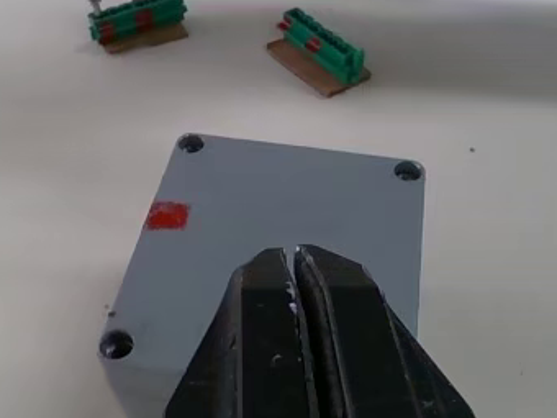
- How much more depth does the spot at [423, 182] have than the spot at [258, 264]? Answer in a sentence.
- My estimate is 4 inches.
- How much more depth does the spot at [200, 68] have than the spot at [379, 200]? Answer in a sentence.
- My estimate is 5 inches.
- How much more depth does the spot at [238, 195] have than the spot at [154, 327]? Answer in a sentence.
- My estimate is 1 inch.
- The lid @ [284, 228] to the spot at [200, 68], how far? Answer in a sentence.
- That's roughly 6 inches.
